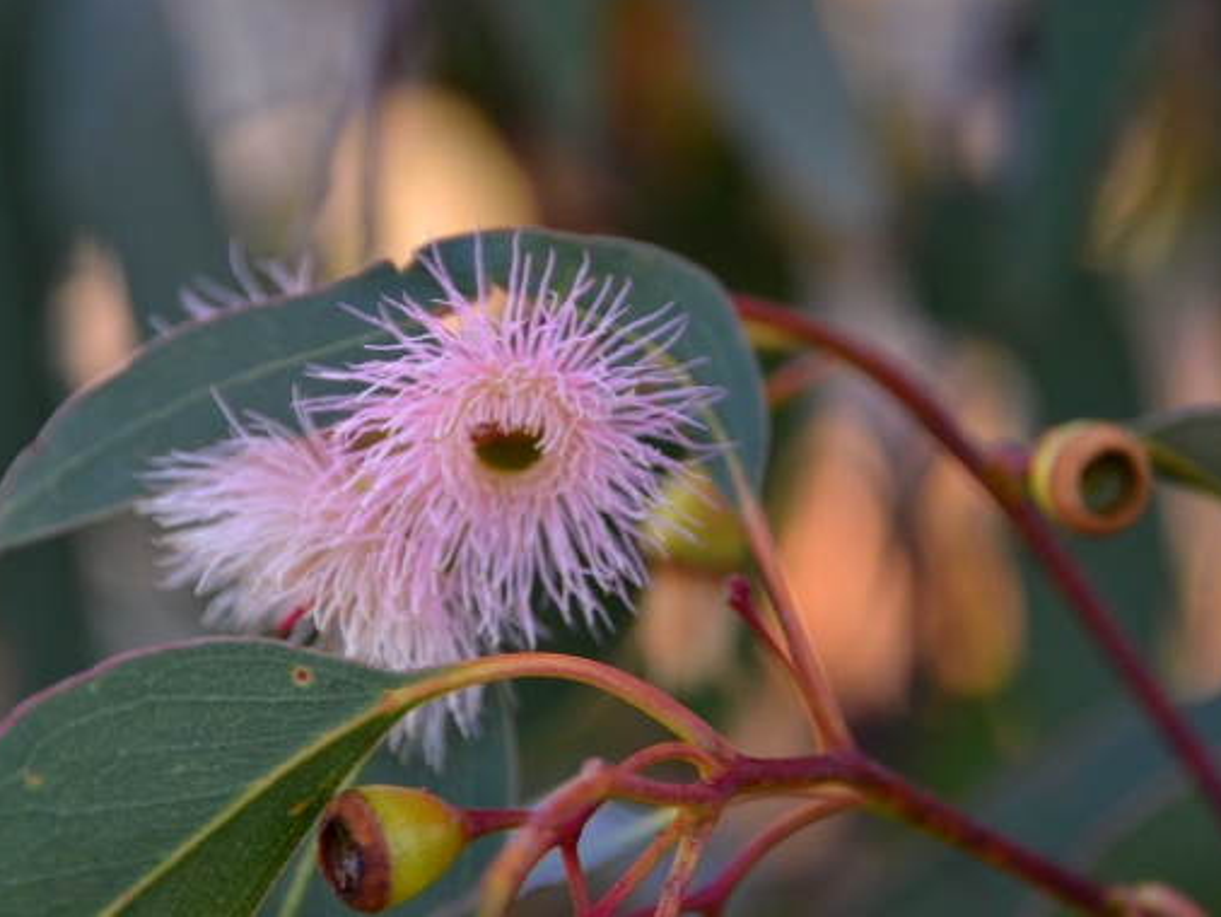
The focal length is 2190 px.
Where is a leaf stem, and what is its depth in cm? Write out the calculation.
Position in the image: (792, 626)
Endpoints: (732, 469), (836, 749)
Apparent size = √((836 − 732)² + (749 − 469)²) = 299 px
Actual size ≈ 2.0 cm
Distance = focal length × actual size / apparent size = 2190 × 2.0 / 299 = 14.6 cm
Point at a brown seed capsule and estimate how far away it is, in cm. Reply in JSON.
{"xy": [1091, 476], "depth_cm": 16.4}
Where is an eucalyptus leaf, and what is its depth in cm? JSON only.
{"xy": [331, 331], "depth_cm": 15.0}
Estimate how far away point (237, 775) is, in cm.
13.7
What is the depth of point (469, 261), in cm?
15.1
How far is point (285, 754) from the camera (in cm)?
13.7
